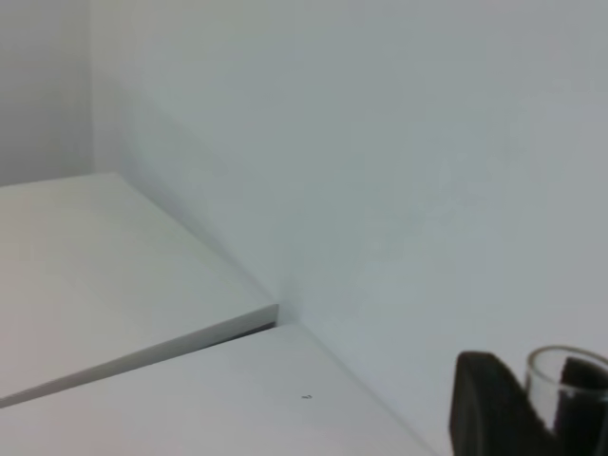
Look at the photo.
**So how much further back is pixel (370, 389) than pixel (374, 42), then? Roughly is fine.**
About 0.11 m.

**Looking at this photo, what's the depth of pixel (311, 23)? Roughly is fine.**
About 0.63 m.

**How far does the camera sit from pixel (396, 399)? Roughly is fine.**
About 0.63 m.

